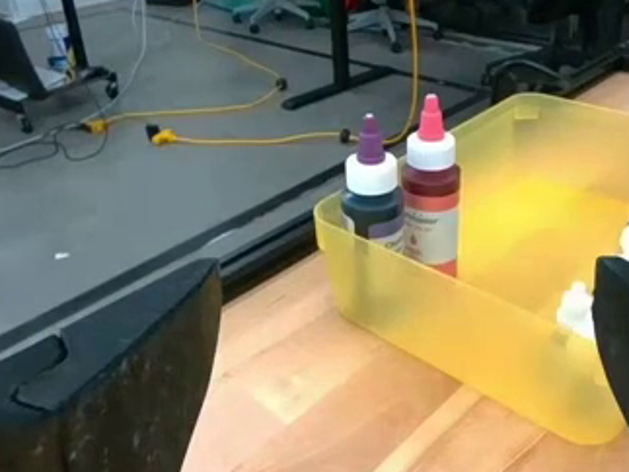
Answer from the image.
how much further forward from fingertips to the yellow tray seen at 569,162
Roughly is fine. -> about 38 cm
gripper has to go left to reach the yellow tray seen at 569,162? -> no
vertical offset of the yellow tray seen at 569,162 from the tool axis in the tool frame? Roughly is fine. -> down: 10 cm
